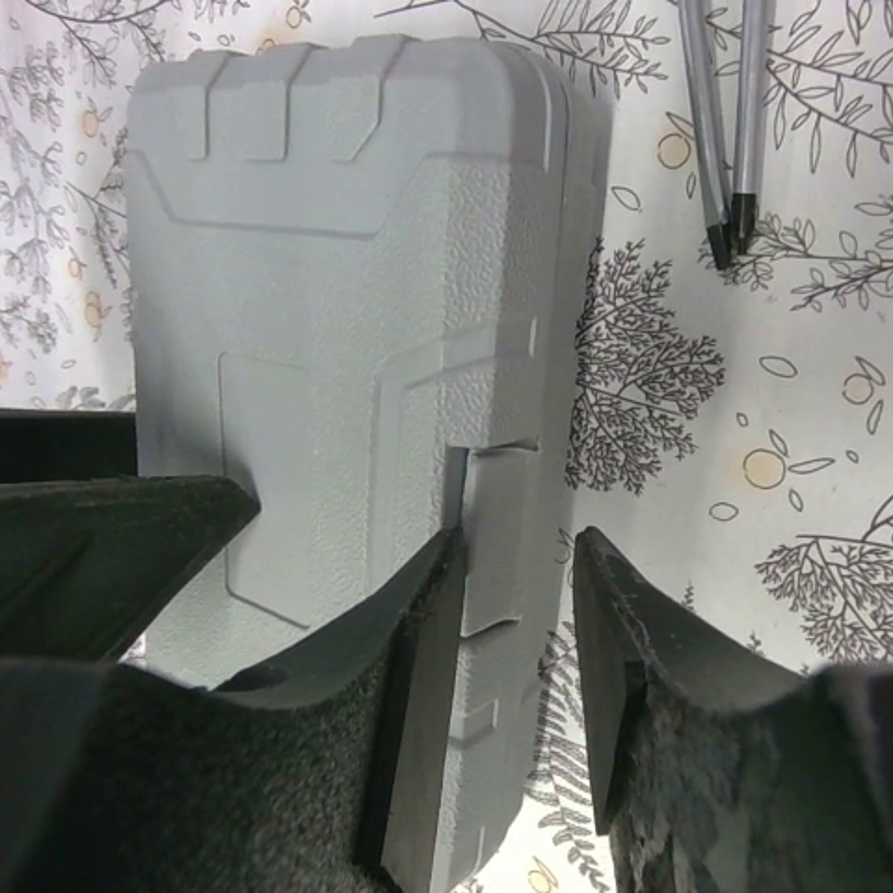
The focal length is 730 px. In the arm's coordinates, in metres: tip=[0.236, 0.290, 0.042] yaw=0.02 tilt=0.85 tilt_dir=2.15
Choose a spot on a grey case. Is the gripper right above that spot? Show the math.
Grey case: pixel (363, 218)
Where the gripper would land: (600, 505)
Gap right in the picture ~ -0.032 m
Gap up in the picture ~ 0.067 m
Picture right, in the arm's axes = (cos(yaw), sin(yaw)) = (cos(0.02), sin(0.02)) = (1.000, 0.020)
Picture up, in the arm's axes = (-sin(yaw), cos(yaw)) = (-0.020, 1.000)
Move = gap right * picture right + gap up * picture up = -0.032 * (1.000, 0.020) + 0.067 * (-0.020, 1.000) = (-0.033, 0.066) m
Target = tip + move = (0.236, 0.290) + (-0.033, 0.066) = (0.203, 0.356) m
Distance to move = sqrt((-0.033)**2 + 0.066**2) = 0.074 m
Lined up (within 0.02 m)? 0.074 >= 0.02, so no
